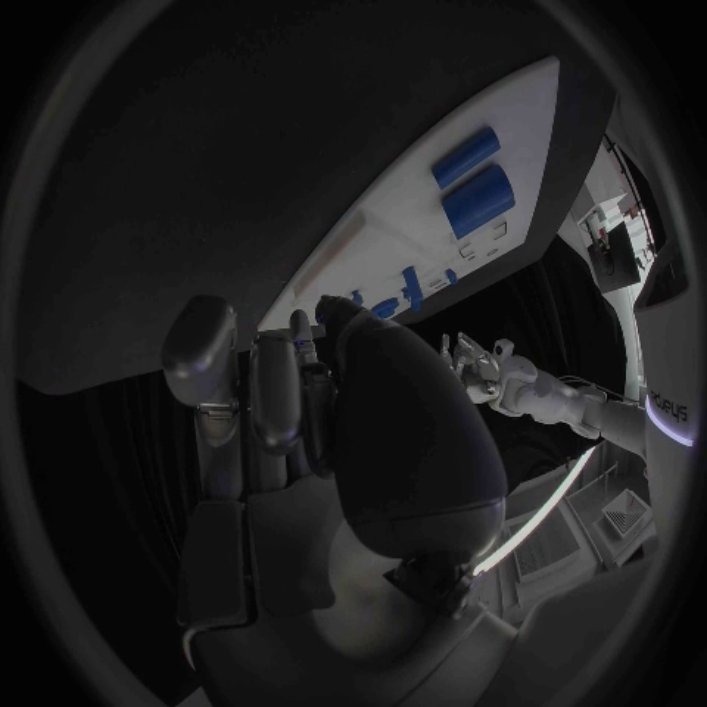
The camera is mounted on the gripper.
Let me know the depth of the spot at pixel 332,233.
6in.
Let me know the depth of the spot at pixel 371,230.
6in.
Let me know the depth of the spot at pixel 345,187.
5in.
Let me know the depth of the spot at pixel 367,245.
6in.
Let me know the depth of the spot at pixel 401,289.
14in.
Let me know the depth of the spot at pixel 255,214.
4in.
